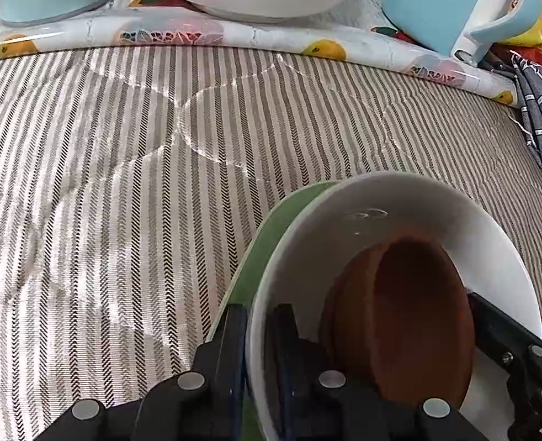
### Can you tell how far pixel (257, 134) is from the camera? Report lengths in millimetres.
205

### Tell me by how much pixel (418, 127) is farther from the camera than the striped quilted bed near (54, 198). Report lengths in millimetres.
101

### Farther one, the fruit-print mat near (175, 35) or pixel (214, 381)?
fruit-print mat near (175, 35)

